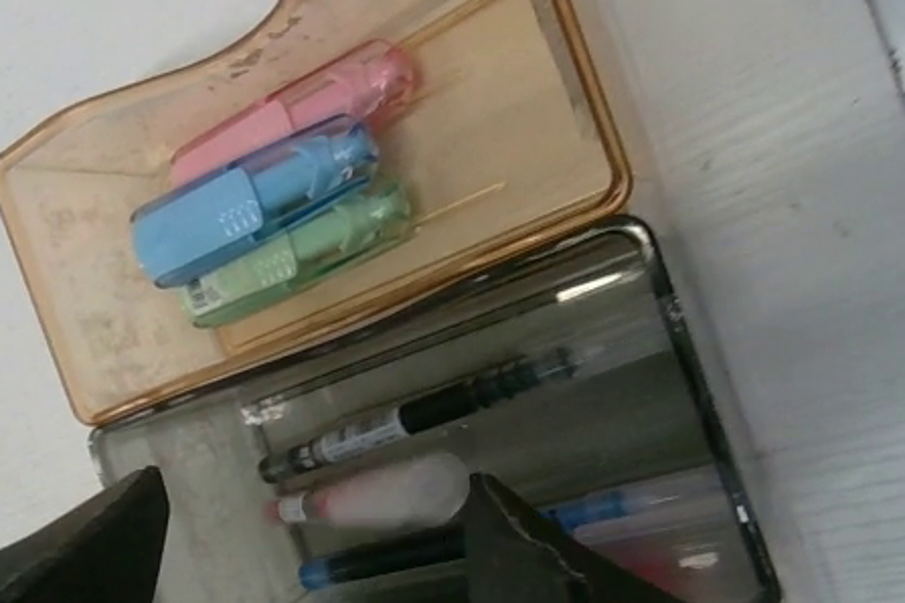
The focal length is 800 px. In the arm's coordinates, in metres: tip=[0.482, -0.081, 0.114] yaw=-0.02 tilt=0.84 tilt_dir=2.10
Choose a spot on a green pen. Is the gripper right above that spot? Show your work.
Green pen: pixel (367, 225)
Spot straight below the gripper: (486, 406)
Gap right in the picture: about -0.035 m
Gap up in the picture: about 0.050 m
Picture right, in the arm's axes = (cos(yaw), sin(yaw)) = (cos(-0.02), sin(-0.02)) = (1.000, -0.020)
Picture up, in the arm's axes = (-sin(yaw), cos(yaw)) = (0.020, 1.000)
Move = gap right * picture right + gap up * picture up = -0.035 * (1.000, -0.020) + 0.050 * (0.020, 1.000) = (-0.034, 0.051) m
Target = tip + move = (0.482, -0.081) + (-0.034, 0.051) = (0.448, -0.030) m
Distance to move = sqrt((-0.034)^2 + 0.051^2) = 0.061 m
Lined up (within 0.02 m)? 0.061 >= 0.02, so no
